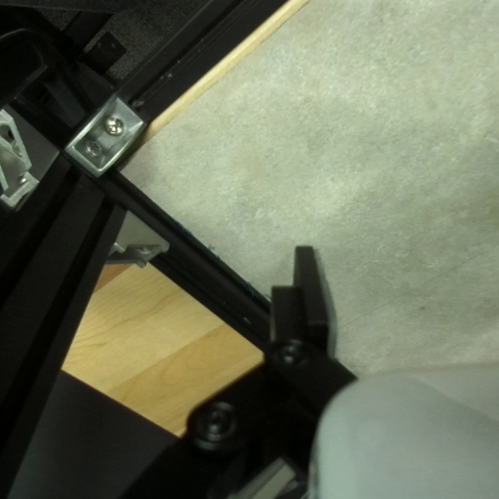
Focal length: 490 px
Quick question, how long is the metal bracket near (112, 129)?
Answer:
3.4 cm
distance from camera to the metal bracket near (112, 129)?
Answer:
23.0 cm
